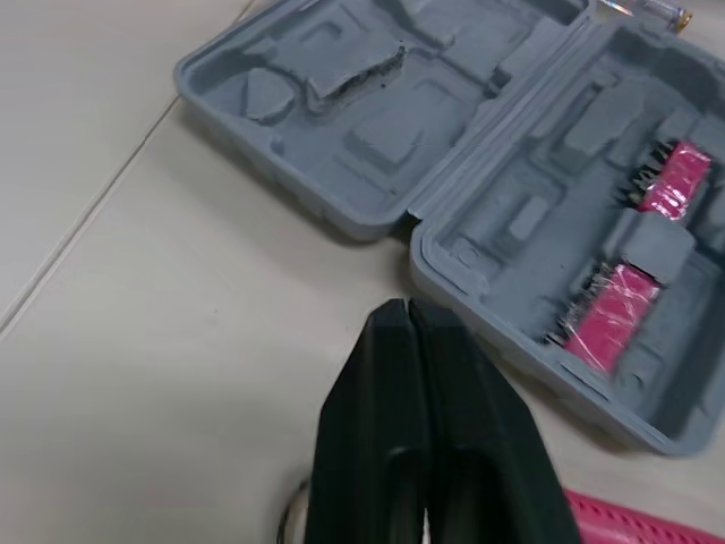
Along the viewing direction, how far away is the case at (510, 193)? Approximately 19.4 cm.
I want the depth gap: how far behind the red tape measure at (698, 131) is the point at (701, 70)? No red tape measure in view, so I can't say.
